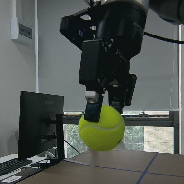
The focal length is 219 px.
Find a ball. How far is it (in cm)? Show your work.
Location: (101, 127)
Opposite edges: (81, 140), (123, 119)
Apparent span = √((123 − 81)² + (140 − 119)²) = 47 px
Actual span ≈ 6.8 cm
Distance from the camera = focal length × actual span ÷ apparent span = 219 × 6.8 ÷ 47 = 31.7 cm
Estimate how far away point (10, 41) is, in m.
2.504
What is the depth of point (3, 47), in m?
2.399
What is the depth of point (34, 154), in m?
1.098
